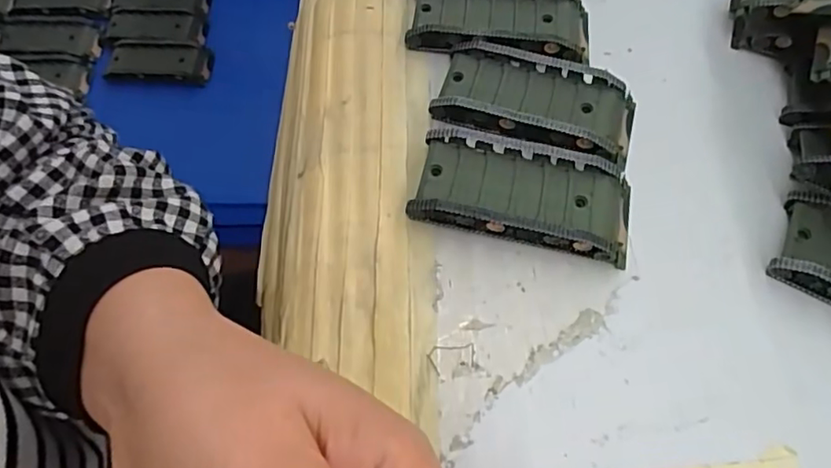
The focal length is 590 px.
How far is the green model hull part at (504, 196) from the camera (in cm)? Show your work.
Edges: (422, 173), (627, 223)
Real size ~ 9.6 cm
Size in the image = sqrt((627 - 422)**2 + (223 - 173)**2) = 211 px
Depth = focal length * real size / size in the image = 590 * 9.6 / 211 = 26.8 cm
